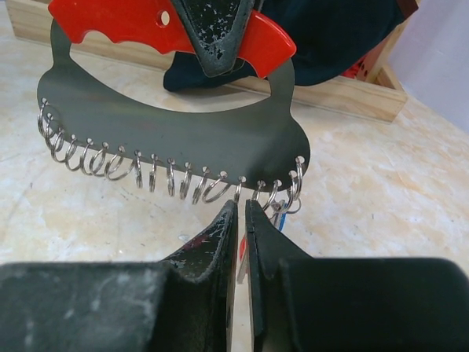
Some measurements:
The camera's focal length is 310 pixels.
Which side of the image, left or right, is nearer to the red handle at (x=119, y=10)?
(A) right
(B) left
(B) left
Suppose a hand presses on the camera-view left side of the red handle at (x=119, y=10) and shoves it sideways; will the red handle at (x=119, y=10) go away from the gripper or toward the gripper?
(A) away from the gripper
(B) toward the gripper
(B) toward the gripper
